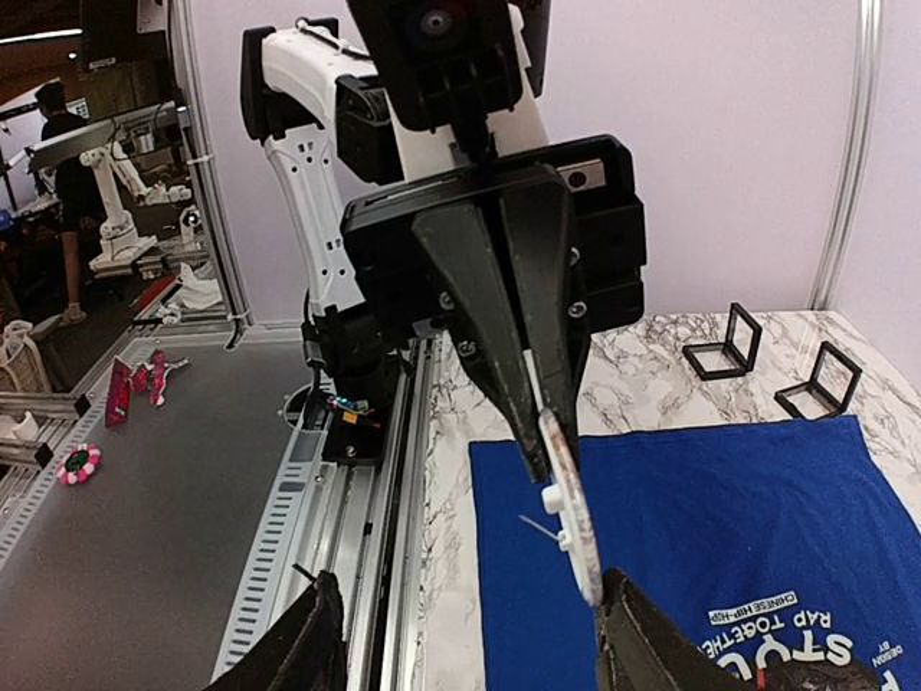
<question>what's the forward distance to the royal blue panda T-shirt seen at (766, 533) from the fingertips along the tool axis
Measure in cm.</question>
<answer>In the gripper's forward direction, the gap from the tips to the royal blue panda T-shirt seen at (766, 533) measures 20.3 centimeters.</answer>
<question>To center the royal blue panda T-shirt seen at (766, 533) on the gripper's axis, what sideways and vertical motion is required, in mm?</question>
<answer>To line the gripper up with the royal blue panda T-shirt seen at (766, 533) in its own frame, it should move 284 millimeters right and 231 millimeters down.</answer>
